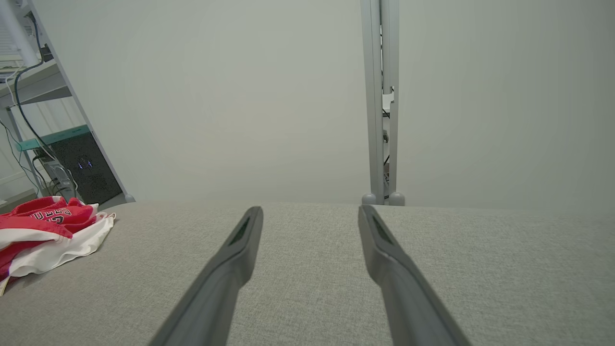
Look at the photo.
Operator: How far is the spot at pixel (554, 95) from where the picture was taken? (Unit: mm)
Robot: around 431 mm
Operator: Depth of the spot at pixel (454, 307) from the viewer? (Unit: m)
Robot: around 0.178 m
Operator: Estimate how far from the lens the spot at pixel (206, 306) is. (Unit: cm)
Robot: around 6.2 cm
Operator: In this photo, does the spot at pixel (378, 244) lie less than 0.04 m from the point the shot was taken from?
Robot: no
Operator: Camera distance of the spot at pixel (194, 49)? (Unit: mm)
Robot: around 613 mm
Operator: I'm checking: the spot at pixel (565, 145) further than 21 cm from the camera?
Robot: yes
